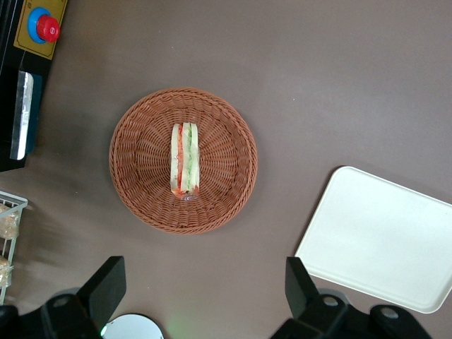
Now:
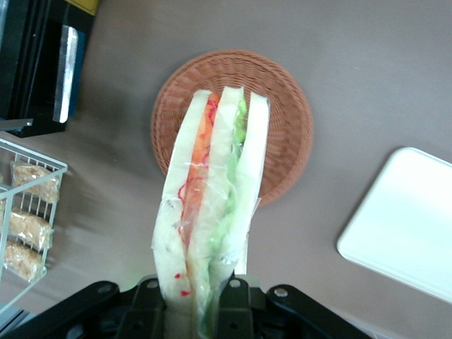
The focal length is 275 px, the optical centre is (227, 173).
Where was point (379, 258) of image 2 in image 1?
[333, 270]
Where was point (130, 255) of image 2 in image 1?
hidden
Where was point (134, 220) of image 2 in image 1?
[98, 251]
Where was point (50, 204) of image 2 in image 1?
[9, 240]
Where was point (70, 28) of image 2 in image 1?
[26, 73]
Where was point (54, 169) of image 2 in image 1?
[13, 205]
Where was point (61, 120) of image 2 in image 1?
[19, 157]
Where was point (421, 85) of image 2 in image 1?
[350, 112]
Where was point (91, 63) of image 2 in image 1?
[50, 102]
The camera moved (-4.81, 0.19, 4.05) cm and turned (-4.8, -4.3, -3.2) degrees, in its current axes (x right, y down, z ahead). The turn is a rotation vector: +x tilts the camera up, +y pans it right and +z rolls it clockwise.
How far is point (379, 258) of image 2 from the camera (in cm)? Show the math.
In image 1: (333, 270)
Lens distortion: small
With the camera's turn undone = (333, 270) rotated by (4.8, 4.3, 3.2) degrees = (349, 254)
Disparity in x = 349 - 379 = -30 px
Pixels from centre = 349 - 227 = 122 px
Depth = (focal length × move right - pixels from centre × move ahead) / disparity = (275 × (-4.81) - 122 × 4.05) / (-30) = (-1322.75 - 494.1) / (-30) = -1816.85 / (-30) = 60.6 cm
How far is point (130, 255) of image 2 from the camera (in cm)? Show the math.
In image 1: hidden, so can't triangulate
Estimated depth ≈ 66.5 cm
